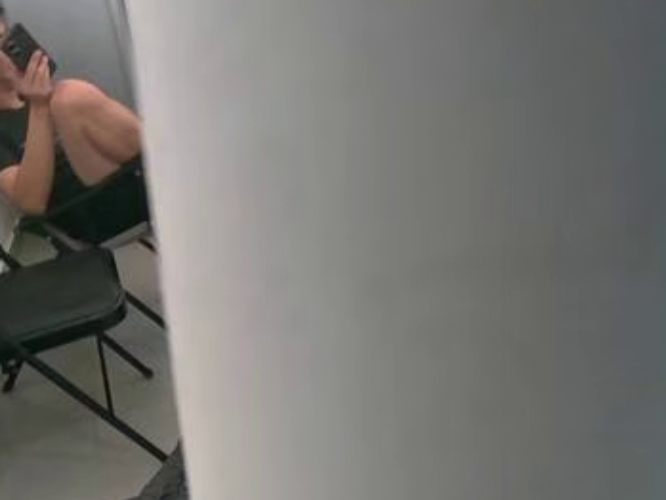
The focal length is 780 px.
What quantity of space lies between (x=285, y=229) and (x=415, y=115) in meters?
0.01

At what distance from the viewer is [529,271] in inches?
1.76

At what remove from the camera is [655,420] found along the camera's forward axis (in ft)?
0.16

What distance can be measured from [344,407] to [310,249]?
0.035 feet

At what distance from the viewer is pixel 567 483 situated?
0.159 ft

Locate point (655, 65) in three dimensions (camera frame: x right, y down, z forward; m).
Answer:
(0.017, -0.010, 0.041)

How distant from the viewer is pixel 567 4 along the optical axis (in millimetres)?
41

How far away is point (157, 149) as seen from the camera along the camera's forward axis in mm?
55

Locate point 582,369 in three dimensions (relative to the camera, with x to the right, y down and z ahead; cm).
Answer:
(1.5, 0.7, 4.6)

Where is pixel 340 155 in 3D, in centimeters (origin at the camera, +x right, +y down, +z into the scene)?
(0.0, -0.5, 4.5)

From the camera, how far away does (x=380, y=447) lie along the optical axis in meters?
0.05

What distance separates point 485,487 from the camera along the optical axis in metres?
0.05

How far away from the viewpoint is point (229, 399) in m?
0.06

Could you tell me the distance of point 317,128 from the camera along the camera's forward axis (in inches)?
1.79

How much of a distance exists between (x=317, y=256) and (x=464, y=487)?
0.02 m
